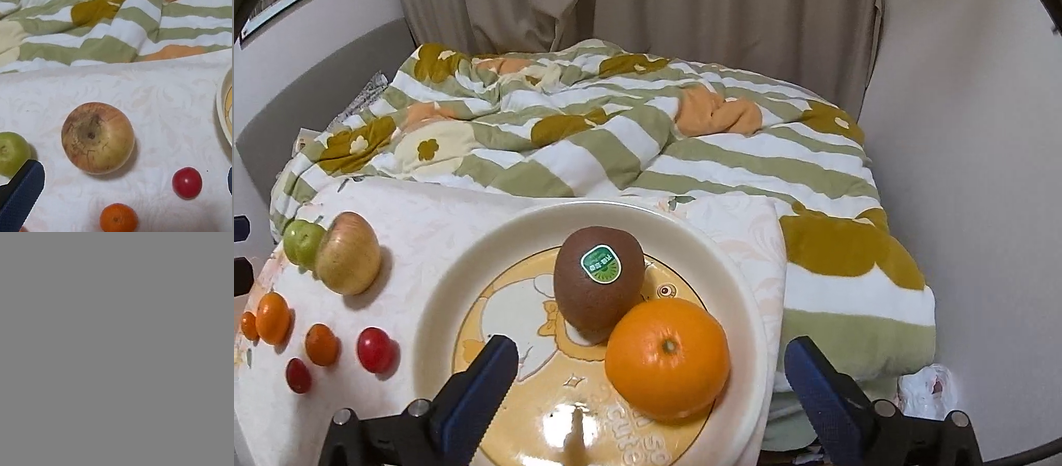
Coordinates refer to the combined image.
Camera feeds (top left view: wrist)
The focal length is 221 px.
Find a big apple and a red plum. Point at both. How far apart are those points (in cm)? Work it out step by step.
Big apple: pixel (98, 142), depth ≈ 19.3 cm
Red plum: pixel (186, 182), depth ≈ 20.5 cm
Difference in the image plane ≈ 9.5 cm
Depth difference = 20.5 - 19.3 = 1.2 cm
Distance = √(difference in the image plane² + depth difference²) = √(9.5² + 1.2²) = 9.6 cm
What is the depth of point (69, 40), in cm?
60.2
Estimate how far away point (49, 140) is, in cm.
25.0
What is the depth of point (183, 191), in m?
0.20
